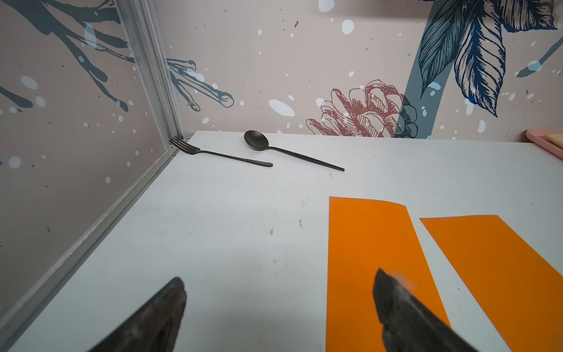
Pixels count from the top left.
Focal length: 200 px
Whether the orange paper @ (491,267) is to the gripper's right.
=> Yes
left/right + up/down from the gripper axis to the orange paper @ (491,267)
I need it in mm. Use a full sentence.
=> The sideways and vertical offset from the gripper's axis to the orange paper @ (491,267) is 232 mm to the right and 97 mm down.
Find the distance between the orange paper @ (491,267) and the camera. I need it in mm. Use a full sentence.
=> The camera sees the orange paper @ (491,267) at a depth of 217 mm.
